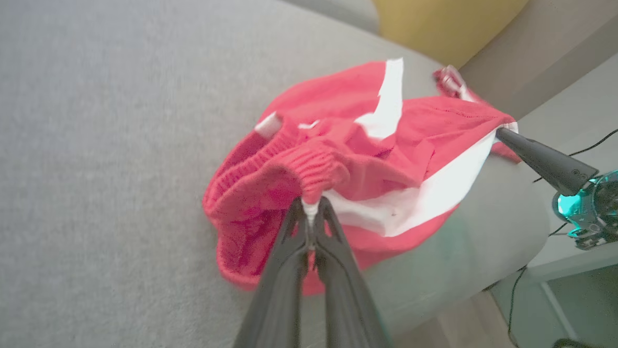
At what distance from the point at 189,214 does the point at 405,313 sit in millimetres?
209

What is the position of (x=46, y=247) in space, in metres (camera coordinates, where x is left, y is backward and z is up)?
(0.140, -0.130, -0.039)

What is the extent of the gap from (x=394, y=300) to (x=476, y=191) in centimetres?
22.3

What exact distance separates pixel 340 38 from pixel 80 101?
0.314 meters

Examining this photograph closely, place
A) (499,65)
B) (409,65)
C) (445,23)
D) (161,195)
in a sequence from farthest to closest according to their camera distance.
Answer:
(499,65) > (445,23) > (409,65) > (161,195)

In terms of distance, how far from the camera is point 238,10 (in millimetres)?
292

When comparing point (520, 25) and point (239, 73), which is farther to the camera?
point (520, 25)

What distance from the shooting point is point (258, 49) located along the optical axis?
271 mm

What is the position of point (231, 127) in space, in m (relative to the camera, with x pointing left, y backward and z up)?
(0.063, -0.211, 0.038)

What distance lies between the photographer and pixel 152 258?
0.495 ft

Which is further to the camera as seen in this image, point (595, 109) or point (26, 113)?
point (595, 109)

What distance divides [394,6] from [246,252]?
2.861 feet

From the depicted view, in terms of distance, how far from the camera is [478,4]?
2.185ft

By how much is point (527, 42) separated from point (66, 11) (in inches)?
41.16

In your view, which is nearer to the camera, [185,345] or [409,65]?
[185,345]

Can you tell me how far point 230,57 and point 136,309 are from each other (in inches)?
8.60

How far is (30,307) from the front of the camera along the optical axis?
0.118 metres

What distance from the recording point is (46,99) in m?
0.159

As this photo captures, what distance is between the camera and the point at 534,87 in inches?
30.74

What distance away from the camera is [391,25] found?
77.9cm

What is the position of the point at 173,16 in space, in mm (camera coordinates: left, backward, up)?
(129, -242, 150)

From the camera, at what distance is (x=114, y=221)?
14.9 centimetres

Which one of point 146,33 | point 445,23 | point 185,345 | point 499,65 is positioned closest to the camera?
point 185,345
